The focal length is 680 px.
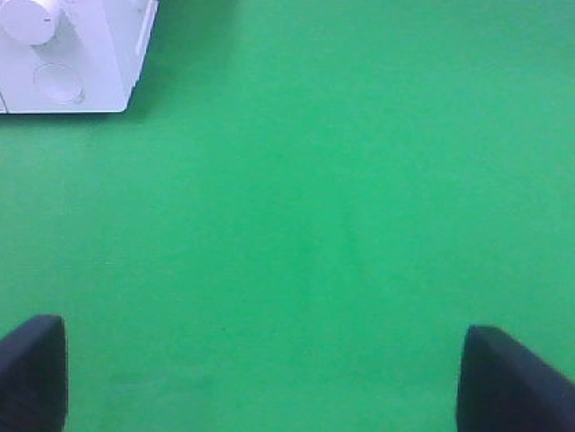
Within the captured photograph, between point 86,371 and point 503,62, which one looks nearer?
point 86,371

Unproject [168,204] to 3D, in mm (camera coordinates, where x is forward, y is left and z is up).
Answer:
(470, 82, 8)

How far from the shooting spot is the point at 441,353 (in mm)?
396

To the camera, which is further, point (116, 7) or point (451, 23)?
point (451, 23)

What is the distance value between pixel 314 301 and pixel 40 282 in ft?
0.567

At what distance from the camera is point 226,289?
42.5 cm

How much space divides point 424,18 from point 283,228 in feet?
0.892

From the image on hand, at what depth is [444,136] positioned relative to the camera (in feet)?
1.681

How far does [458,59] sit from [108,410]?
1.278 feet

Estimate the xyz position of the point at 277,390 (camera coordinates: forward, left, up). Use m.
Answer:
(0.381, 0.005, -0.096)

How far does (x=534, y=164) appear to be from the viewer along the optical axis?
49.3 centimetres

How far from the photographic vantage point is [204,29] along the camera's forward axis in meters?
0.603

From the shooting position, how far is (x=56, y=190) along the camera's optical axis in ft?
1.573

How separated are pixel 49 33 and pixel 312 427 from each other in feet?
0.966

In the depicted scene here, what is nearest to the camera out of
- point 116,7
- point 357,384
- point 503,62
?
point 357,384

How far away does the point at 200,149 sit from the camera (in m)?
0.504

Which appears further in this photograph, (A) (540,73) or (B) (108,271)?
(A) (540,73)

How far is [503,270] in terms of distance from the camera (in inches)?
17.06

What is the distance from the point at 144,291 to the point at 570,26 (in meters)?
0.433

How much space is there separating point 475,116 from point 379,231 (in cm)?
14.0

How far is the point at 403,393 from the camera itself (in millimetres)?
381

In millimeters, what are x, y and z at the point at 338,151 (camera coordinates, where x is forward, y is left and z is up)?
(502, -37, 48)

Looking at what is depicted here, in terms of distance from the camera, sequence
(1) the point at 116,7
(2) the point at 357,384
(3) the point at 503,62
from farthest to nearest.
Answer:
(3) the point at 503,62 > (1) the point at 116,7 > (2) the point at 357,384
